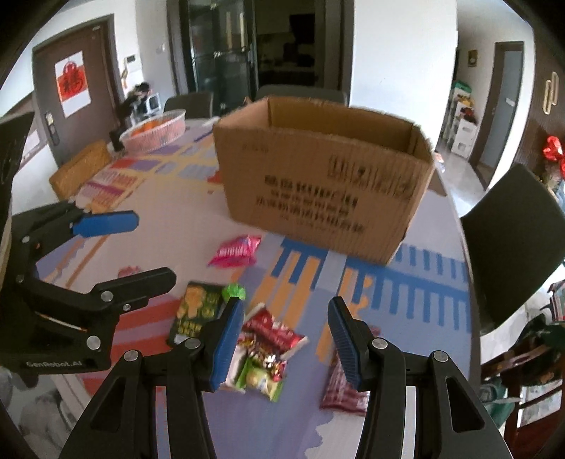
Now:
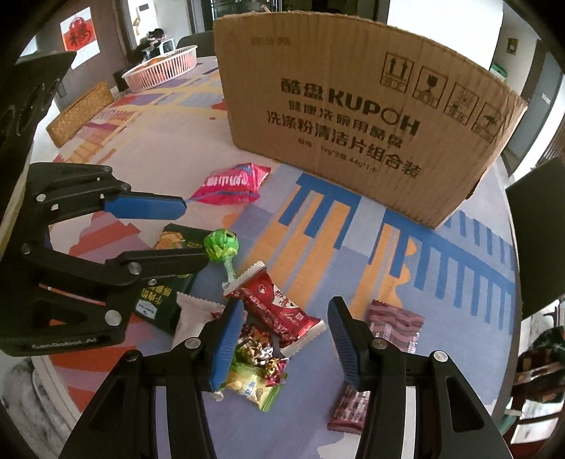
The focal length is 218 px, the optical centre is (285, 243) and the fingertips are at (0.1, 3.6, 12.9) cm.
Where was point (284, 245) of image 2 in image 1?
[276, 290]
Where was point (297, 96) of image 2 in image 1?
[276, 187]
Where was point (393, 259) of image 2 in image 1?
[353, 291]
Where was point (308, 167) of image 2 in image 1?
[288, 233]
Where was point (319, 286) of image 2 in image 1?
[302, 316]
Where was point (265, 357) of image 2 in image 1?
[271, 361]
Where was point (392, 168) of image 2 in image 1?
[345, 229]
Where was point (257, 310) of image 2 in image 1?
[262, 333]
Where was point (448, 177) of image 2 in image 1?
[385, 229]
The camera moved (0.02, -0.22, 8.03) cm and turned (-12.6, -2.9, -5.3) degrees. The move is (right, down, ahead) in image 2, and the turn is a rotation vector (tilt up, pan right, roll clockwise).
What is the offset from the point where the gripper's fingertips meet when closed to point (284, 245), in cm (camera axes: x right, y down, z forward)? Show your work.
Same point in image 1: (276, 290)
Lens distortion: small
Without the rotation = (276, 290) rotated by (12.6, 2.9, 5.3) degrees = (285, 241)
Parallax in y = 241 - 245 = -4 px, too small to triangulate
Depth by eye ≈ 16.8 cm
Right of the camera = (x - centre x) × depth / focal length = (284 - 285) × 16.8 / 218 = -0.1 cm
Down from the camera = (y - centre y) × depth / focal length = (245 - 243) × 16.8 / 218 = 0.2 cm
From the fingertips = (right, down, depth) - fingertips = (-0.1, 0.2, 16.8) - (0.1, 3.6, 12.9) = (-0.2, -3.4, 3.9) cm
Would the fingertips close on that exact spot? no
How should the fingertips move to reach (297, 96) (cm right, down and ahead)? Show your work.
Same point in image 1: (276, 187)
Lens distortion: too large to triangulate
Depth by eye ≈ 13.6 cm
Right of the camera ≈ 0.9 cm
Down from the camera ≈ -10.9 cm
From the fingertips = (right, down, depth) - fingertips = (0.9, -10.9, 13.6) - (0.1, 3.6, 12.9) = (0.8, -14.5, 0.7) cm
Would the fingertips close on that exact spot? no
